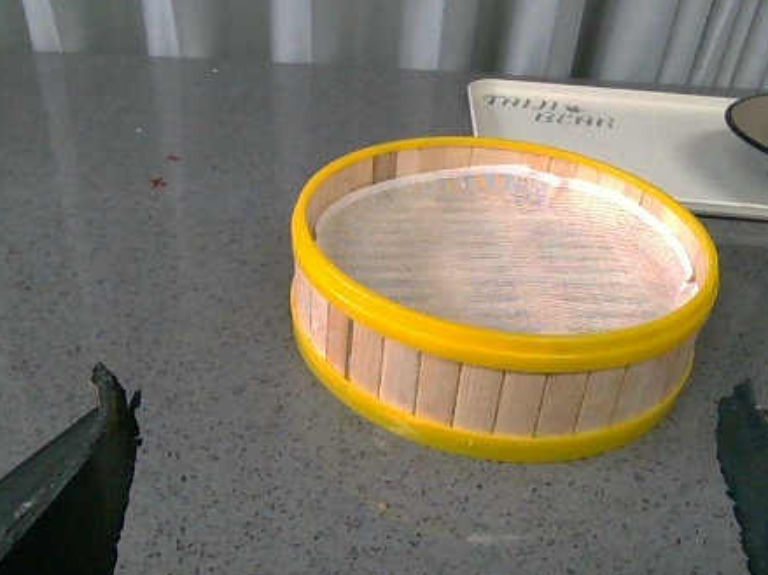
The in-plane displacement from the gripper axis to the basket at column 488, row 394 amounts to 46 millimeters to the right and 118 millimeters down.
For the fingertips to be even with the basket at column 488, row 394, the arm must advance 148 millimeters.
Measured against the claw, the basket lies right.
